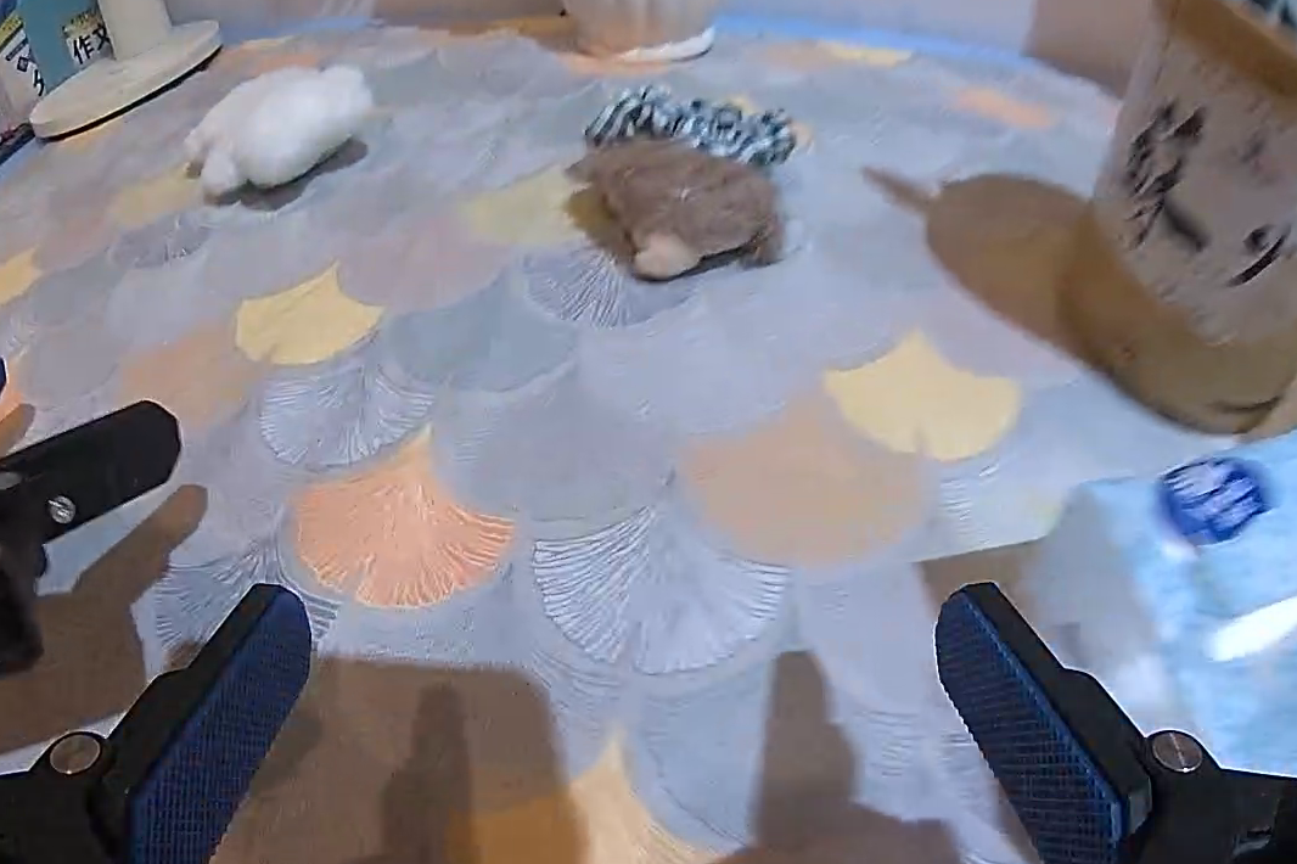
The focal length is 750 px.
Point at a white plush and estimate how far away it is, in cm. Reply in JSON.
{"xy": [288, 118], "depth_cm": 26.2}
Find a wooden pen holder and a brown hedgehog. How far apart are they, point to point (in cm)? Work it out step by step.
Wooden pen holder: pixel (1248, 168), depth: about 13.0 cm
Brown hedgehog: pixel (686, 207), depth: about 21.6 cm
Offset in the image plane: about 13.5 cm
Depth offset = 21.6 - 13.0 = 8.6 cm
Distance = sqrt(offset in the image plane^2 + depth offset^2) = sqrt(13.5^2 + 8.6^2) = 16.0 cm
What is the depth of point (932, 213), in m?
0.25
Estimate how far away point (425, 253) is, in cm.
25.0
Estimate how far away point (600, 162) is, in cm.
23.4
